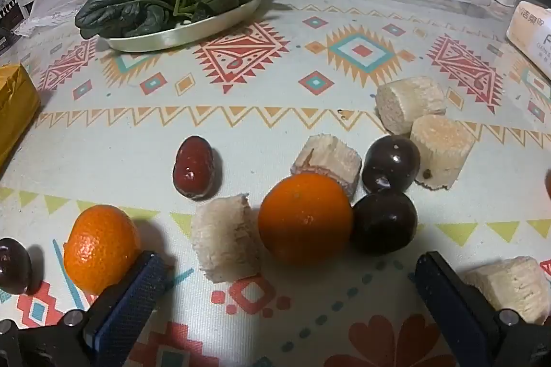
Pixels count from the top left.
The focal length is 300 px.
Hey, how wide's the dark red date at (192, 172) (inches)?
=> 0.7 inches.
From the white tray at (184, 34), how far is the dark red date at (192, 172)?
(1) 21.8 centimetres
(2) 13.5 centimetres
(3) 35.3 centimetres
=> 2
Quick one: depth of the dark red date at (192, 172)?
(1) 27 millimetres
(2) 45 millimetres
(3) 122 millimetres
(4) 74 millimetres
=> 3
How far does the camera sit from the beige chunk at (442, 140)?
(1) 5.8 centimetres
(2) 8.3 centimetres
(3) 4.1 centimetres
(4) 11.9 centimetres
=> 4
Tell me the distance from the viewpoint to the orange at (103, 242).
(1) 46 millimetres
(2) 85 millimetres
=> 2
